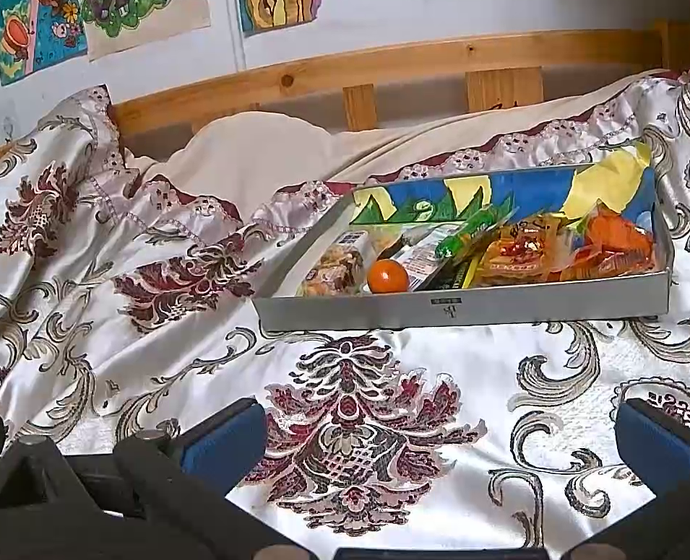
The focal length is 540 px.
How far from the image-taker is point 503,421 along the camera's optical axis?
0.32m

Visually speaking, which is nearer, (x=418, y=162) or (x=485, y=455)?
(x=485, y=455)

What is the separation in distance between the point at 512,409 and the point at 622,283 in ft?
0.39

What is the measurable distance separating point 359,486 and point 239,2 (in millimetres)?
793

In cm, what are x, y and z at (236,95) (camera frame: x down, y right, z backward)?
(-29.1, -18.1, -82.2)

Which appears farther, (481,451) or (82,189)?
(82,189)

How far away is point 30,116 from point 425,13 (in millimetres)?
799

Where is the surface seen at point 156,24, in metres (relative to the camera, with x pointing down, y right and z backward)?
(-0.441, -0.349, -0.838)

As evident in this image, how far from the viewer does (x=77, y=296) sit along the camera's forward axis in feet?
1.72

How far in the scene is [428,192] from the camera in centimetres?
63.0

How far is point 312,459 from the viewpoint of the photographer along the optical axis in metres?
0.34

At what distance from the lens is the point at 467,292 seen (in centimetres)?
39.0

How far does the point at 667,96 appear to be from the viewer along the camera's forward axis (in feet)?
1.69

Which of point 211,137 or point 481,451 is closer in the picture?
point 481,451

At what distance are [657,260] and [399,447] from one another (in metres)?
0.25

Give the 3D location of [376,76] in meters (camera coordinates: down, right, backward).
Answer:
(-0.310, 0.040, -0.783)

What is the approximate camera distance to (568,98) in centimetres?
70.4

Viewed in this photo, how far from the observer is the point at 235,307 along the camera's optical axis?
520mm

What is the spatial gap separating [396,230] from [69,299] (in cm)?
36.2

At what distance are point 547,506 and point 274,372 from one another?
0.23 meters

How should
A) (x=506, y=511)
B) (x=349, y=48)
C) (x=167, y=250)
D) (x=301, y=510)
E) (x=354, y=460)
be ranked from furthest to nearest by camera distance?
(x=349, y=48)
(x=167, y=250)
(x=354, y=460)
(x=301, y=510)
(x=506, y=511)

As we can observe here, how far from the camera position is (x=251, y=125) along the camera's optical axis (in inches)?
30.62

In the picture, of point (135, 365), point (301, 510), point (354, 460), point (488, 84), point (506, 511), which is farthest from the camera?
point (488, 84)
